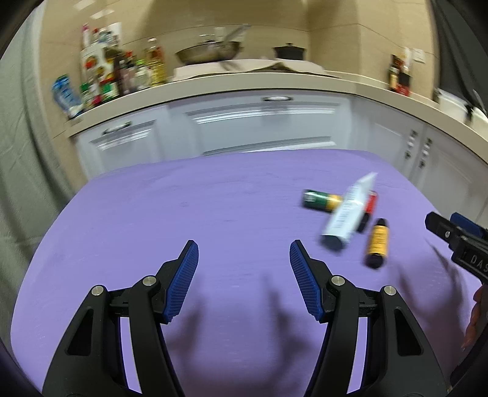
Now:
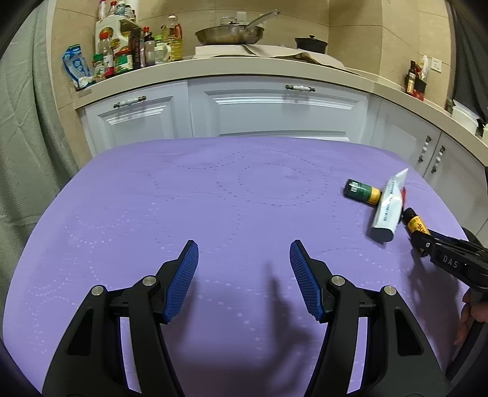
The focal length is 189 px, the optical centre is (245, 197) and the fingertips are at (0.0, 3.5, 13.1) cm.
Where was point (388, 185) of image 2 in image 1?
[348, 191]
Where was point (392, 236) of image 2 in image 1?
[342, 243]
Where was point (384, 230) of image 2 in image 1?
[334, 238]
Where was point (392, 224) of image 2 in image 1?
[345, 231]
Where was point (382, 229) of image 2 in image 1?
[332, 238]
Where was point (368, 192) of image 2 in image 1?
[327, 200]
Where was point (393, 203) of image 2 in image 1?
[353, 209]
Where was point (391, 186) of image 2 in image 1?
[351, 192]
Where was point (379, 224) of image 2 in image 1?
[328, 232]
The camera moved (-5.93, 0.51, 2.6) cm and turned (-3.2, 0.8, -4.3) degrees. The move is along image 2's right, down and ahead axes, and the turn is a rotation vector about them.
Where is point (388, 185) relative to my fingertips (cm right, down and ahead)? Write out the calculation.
Match in image 1: (348, 191)
Lens distortion: too large to triangulate
Depth ≈ 20.0 cm
Right of the camera ≈ 19.3 cm
Down from the camera ≈ -1.6 cm
From the fingertips = (right, down, depth) − fingertips = (19.3, -1.6, 20.0) − (0.0, 3.5, 13.1) = (19.3, -5.1, 6.9) cm
If I closed now, would that point be between the fingertips? no
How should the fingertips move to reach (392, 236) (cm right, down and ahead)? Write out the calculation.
Match in image 1: (342, 243)
Lens distortion: too large to triangulate
Depth ≈ 15.7 cm
Right of the camera ≈ 16.1 cm
Down from the camera ≈ 4.3 cm
From the fingertips = (right, down, depth) − fingertips = (16.1, 4.3, 15.7) − (0.0, 3.5, 13.1) = (16.1, 0.8, 2.6) cm
If I closed now, would that point be between the fingertips? no
